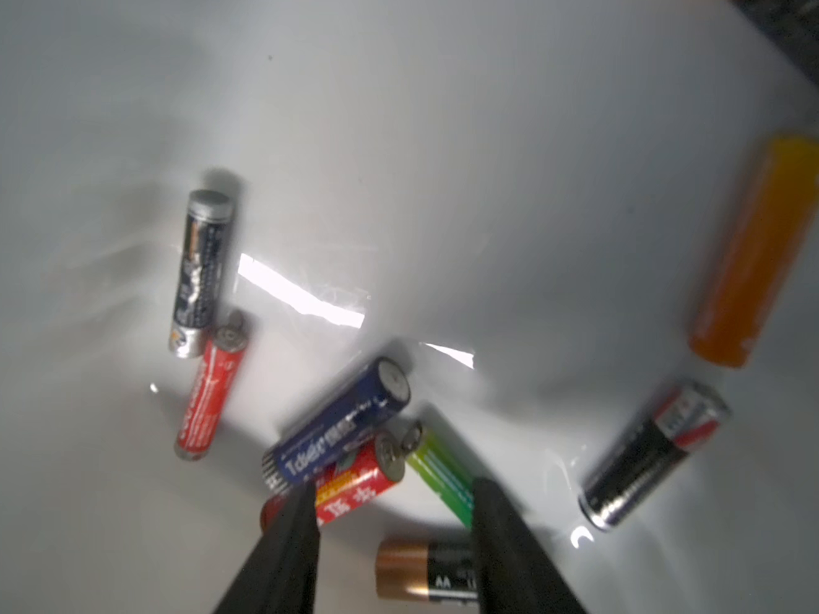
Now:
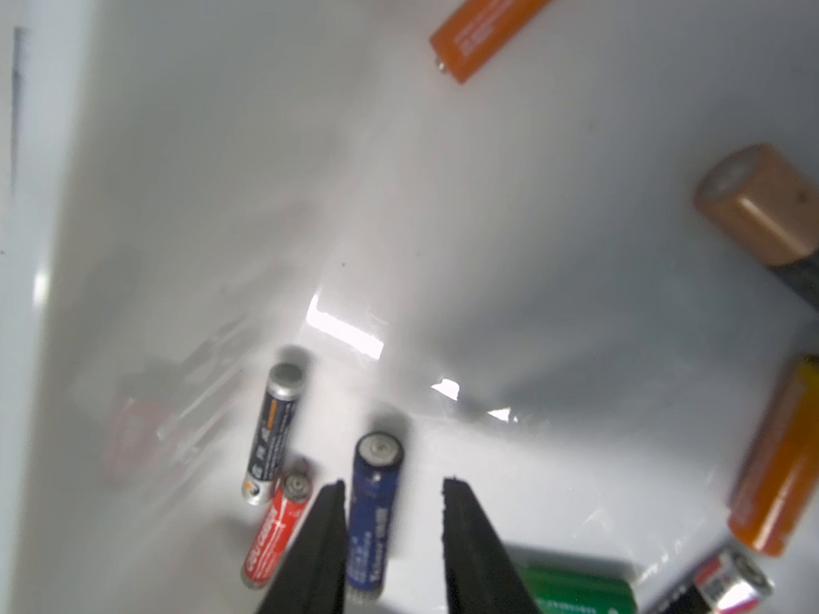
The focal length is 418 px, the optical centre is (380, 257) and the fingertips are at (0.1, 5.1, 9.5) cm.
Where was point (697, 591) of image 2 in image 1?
[655, 425]
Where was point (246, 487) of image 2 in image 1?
[172, 338]
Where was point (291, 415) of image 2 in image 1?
[217, 244]
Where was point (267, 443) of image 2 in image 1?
[191, 279]
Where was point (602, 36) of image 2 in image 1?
out of view
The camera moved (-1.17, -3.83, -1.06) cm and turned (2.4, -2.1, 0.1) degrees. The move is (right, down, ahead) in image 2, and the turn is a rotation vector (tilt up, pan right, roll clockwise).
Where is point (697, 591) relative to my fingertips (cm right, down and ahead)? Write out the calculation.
Same point in image 1: (655, 425)
Lens distortion: small
With the camera's turn undone = (655, 425) rotated by (-2.4, 2.1, -0.1) degrees = (683, 450)
Shift in y = 450 - 591 = -141 px
Pixels from centre = 450 - 257 = 193 px
Depth = (focal length × move down - pixels from centre × move ahead) / shift = (418 × (-3.83) - 193 × (-1.06)) / (-141) = (-1600.94 - (-204.58)) / (-141) = -1396.36 / (-141) = 9.9 cm
Right of the camera ≈ 7.6 cm
Down from the camera ≈ 7.4 cm
Offset = (right, down, depth) - fingertips = (7.6, 7.4, 9.9) - (0.1, 5.1, 9.5) = (7.5, 2.3, 0.4) cm
Between the fingers? no
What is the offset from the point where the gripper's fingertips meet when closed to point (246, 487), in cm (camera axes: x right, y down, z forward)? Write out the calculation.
Same point in image 1: (172, 338)
Lens distortion: small
With the camera's turn undone = (172, 338) rotated by (-2.4, 2.1, -0.1) degrees = (189, 355)
Shift in y = 355 - 487 = -132 px
Pixels from centre = 355 - 257 = 98 px
Depth = (focal length × move down - pixels from centre × move ahead) / shift = (418 × (-3.83) - 98 × (-1.06)) / (-132) = (-1600.94 - (-103.88)) / (-132) = -1497.06 / (-132) = 11.3 cm
Right of the camera ≈ -3.7 cm
Down from the camera ≈ 5.7 cm
Offset = (right, down, depth) - fingertips = (-3.7, 5.7, 11.3) - (0.1, 5.1, 9.5) = (-3.8, 0.6, 1.8) cm
Between the fingers? maybe
